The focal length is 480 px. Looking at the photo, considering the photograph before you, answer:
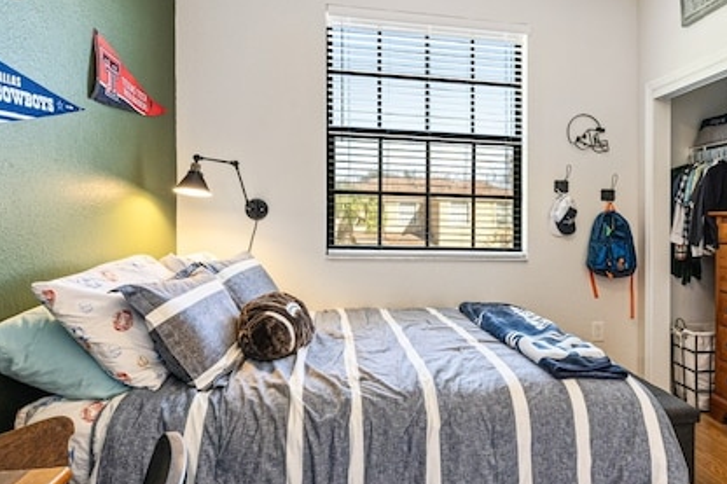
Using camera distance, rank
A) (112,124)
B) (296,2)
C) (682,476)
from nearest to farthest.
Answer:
(682,476) → (112,124) → (296,2)

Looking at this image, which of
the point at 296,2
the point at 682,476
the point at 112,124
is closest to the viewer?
the point at 682,476

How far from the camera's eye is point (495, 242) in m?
3.01

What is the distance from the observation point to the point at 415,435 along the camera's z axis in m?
1.40

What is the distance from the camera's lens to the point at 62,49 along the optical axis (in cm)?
180

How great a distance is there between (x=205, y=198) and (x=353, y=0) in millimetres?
1451

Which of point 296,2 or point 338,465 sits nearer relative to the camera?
point 338,465

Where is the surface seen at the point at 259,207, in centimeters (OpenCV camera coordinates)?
(-57, -21, 288)

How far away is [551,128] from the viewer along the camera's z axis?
9.57 feet

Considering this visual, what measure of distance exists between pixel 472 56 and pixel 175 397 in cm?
252

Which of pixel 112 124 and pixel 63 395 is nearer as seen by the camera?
pixel 63 395

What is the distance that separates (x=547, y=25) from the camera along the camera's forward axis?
291cm

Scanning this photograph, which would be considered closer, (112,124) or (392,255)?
(112,124)

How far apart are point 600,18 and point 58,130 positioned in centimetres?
303

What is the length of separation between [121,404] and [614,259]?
2640 mm

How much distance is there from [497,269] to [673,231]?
3.87 feet

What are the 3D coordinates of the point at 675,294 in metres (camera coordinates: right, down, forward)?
(2.08, 0.35, 2.91)

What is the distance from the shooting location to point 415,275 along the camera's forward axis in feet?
9.66

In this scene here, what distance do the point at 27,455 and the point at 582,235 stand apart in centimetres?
281

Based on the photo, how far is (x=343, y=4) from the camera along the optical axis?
9.37 ft

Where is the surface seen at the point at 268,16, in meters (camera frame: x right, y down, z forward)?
(-0.53, -1.31, 2.86)

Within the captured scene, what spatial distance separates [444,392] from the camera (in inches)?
57.3

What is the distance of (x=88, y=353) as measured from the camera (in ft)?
4.97
